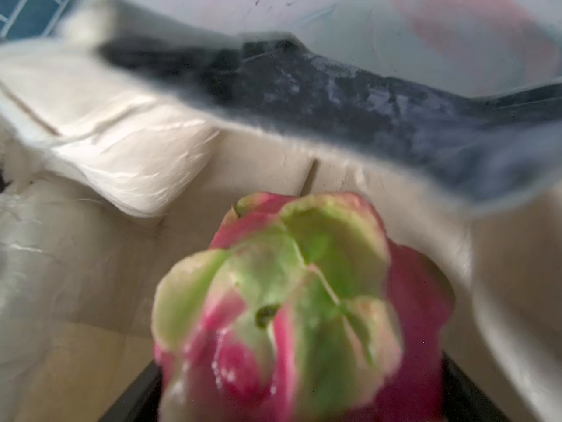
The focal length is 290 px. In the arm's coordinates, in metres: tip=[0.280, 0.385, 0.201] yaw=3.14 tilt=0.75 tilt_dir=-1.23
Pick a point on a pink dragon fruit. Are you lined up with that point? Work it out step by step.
Pink dragon fruit: at (276, 311)
Going straight down, the gripper lands at: (291, 354)
Offset right in the image ≈ 0.008 m (measured parallel to the ground, though from here the point appears left of the landing spot)
Offset up in the image ≈ 0.018 m
Image right, in the arm's axes = (cos(yaw), sin(yaw)) = (cos(3.14), sin(3.14)) = (-1.000, 0.002)
Image up, in the arm's axes = (-sin(yaw), cos(yaw)) = (-0.002, -1.000)
Move = offset right · image right + offset up · image up = 0.008 · (-1.000, 0.002) + 0.018 · (-0.002, -1.000) = (-0.008, -0.018) m
Target = tip + move = (0.280, 0.385) + (-0.008, -0.018) = (0.272, 0.367) m
Distance to move = √((-0.008)² + (-0.018)²) = 0.01970 m
Lined up (within 0.02 m)? 0.01970 < 0.02, so yes
